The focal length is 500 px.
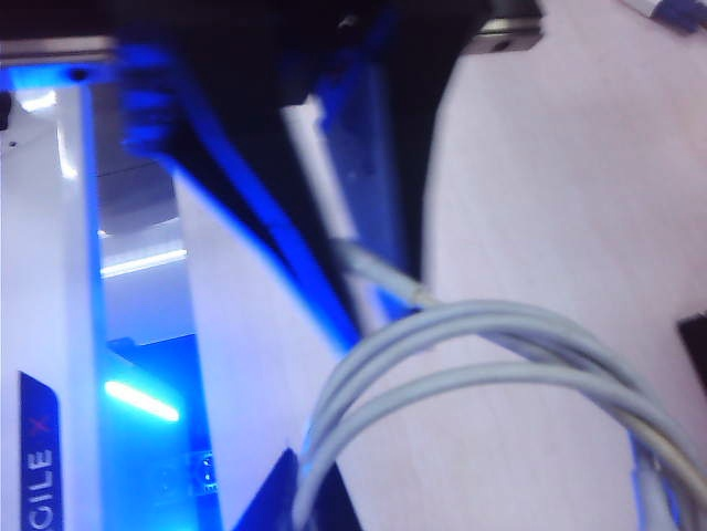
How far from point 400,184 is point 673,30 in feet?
1.462

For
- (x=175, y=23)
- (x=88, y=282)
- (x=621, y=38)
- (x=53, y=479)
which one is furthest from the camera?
(x=621, y=38)

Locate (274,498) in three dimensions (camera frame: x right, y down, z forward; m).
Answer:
(-0.014, 0.038, 0.082)

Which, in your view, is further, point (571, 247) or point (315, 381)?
point (571, 247)

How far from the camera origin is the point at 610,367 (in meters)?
0.096

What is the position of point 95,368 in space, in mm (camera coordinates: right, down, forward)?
(-180, 72, 345)

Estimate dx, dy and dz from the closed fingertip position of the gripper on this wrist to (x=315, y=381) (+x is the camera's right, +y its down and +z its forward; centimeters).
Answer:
(-2.1, 4.2, 24.5)

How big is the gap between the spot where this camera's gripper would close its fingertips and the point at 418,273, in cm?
4.9

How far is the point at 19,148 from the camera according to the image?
408mm

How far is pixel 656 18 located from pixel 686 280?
237 millimetres

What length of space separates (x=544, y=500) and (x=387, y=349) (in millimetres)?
271

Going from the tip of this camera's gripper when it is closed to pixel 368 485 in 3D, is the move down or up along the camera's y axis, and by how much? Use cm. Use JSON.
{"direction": "down", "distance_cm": 10.2}

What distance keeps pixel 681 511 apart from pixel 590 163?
0.339 metres

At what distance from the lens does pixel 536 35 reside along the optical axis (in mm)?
156

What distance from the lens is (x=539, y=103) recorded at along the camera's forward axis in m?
0.412

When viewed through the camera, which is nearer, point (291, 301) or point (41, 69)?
point (41, 69)

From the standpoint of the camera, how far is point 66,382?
0.342 meters

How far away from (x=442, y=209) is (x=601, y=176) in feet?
0.410

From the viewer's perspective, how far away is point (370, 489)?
317 mm

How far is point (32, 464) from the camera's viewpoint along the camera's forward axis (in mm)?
320

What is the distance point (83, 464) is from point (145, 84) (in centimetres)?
30.0

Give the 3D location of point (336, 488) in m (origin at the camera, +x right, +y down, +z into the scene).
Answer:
(-0.004, 0.037, 0.084)

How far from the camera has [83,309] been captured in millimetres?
362

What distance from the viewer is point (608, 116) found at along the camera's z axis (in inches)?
15.97

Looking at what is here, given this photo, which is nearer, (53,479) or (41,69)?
(41,69)

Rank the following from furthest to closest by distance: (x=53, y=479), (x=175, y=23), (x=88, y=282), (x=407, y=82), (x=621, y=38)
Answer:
1. (x=621, y=38)
2. (x=88, y=282)
3. (x=53, y=479)
4. (x=407, y=82)
5. (x=175, y=23)

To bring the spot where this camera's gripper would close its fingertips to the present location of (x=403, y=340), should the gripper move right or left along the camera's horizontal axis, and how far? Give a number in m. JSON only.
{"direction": "right", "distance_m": 0.018}
